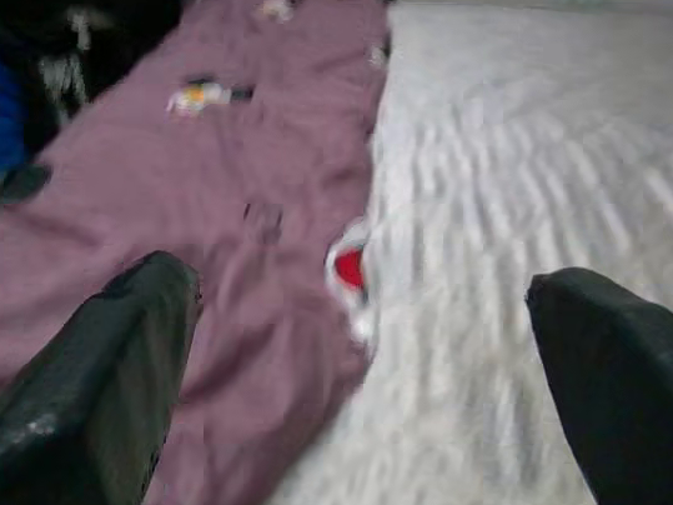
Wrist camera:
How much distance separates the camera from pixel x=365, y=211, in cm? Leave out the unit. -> 51.2
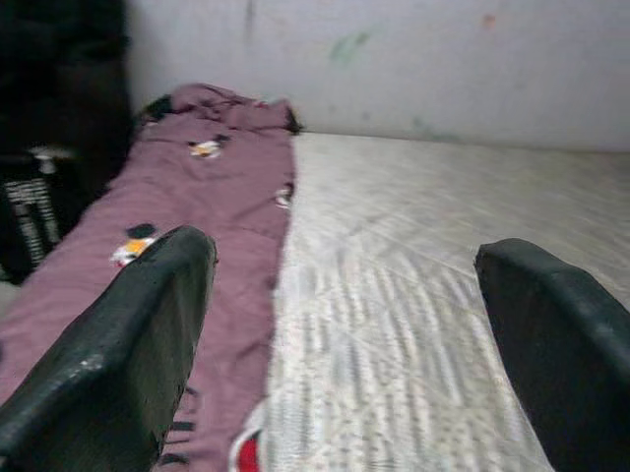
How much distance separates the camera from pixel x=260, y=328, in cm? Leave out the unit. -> 58.5
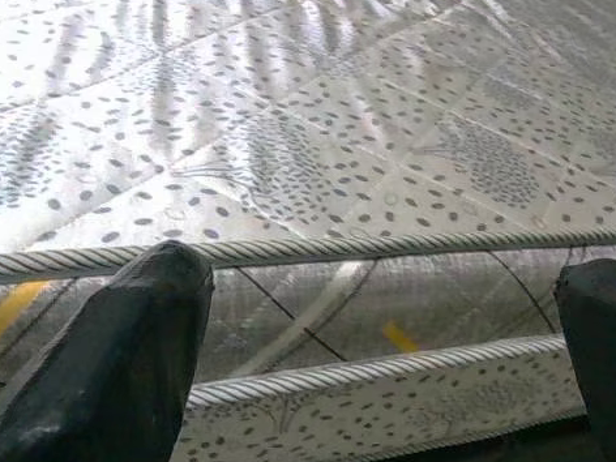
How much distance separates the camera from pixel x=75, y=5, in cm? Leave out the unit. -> 43.3
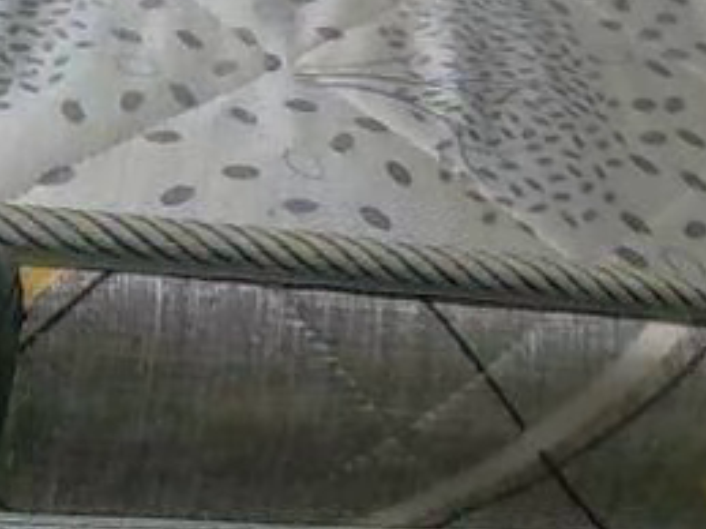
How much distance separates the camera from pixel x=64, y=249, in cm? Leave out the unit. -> 23.5
